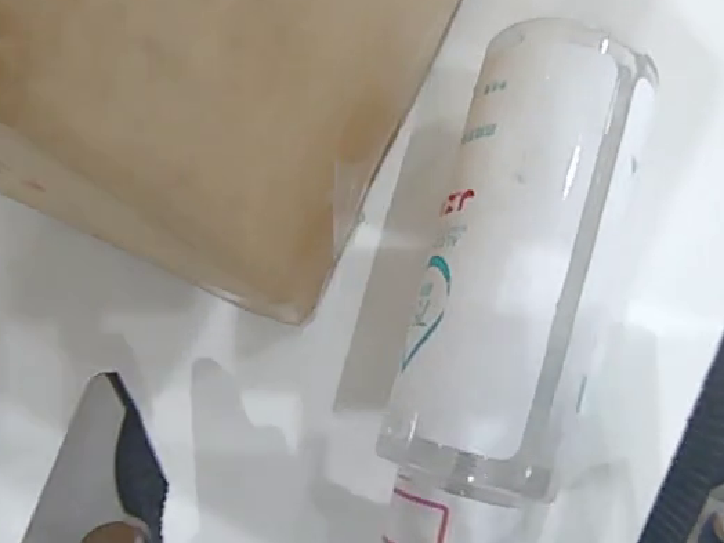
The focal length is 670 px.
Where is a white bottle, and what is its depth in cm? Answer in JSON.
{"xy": [529, 263], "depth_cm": 13.3}
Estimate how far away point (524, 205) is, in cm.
13.4
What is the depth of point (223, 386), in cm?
17.5
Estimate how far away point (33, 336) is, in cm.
18.1
